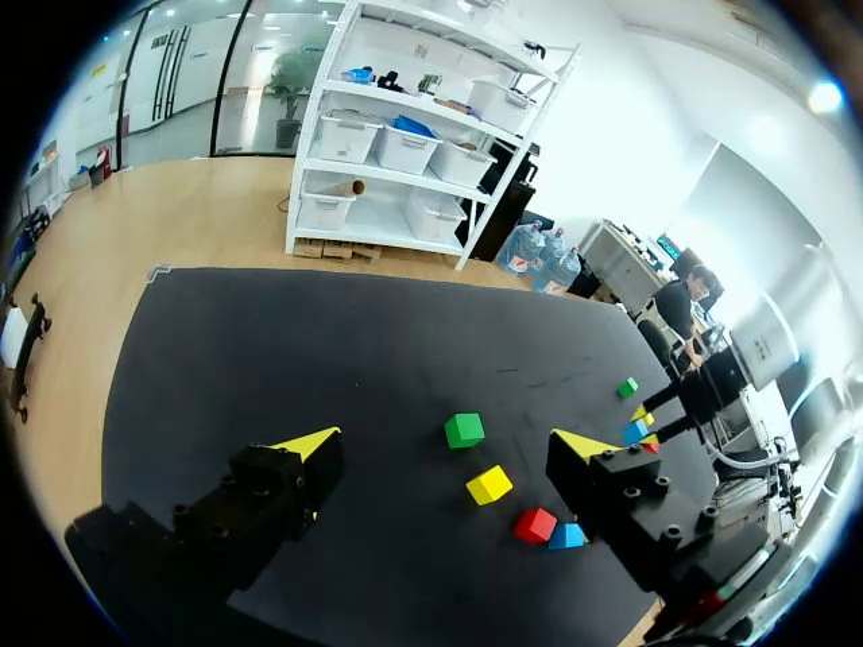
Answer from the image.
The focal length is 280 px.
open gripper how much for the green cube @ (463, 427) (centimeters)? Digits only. 3.8
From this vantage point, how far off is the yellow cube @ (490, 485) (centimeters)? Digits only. 24.9
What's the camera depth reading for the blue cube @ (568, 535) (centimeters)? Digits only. 23.1
